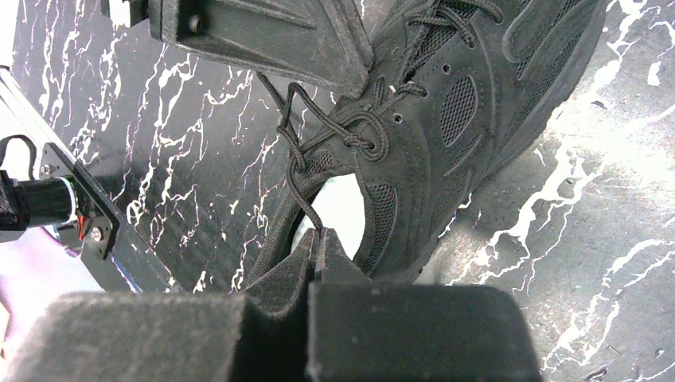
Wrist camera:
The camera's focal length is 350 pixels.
Operator: Robot, how far forward along the tool axis is the shoe from your fingertips?
Robot: 5.6 cm
Operator: Relative to my gripper, is the shoe on the left or the right?
Robot: Right
